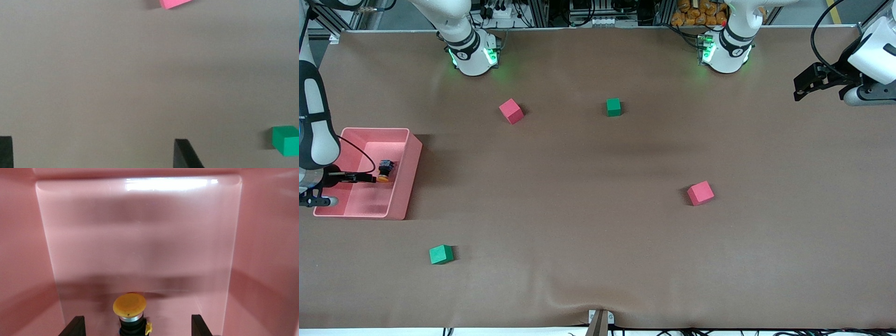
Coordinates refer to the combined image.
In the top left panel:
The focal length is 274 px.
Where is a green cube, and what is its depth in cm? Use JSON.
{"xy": [289, 141], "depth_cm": 62.7}
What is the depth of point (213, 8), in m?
0.611
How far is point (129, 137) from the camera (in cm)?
69.2
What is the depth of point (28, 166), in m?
0.724
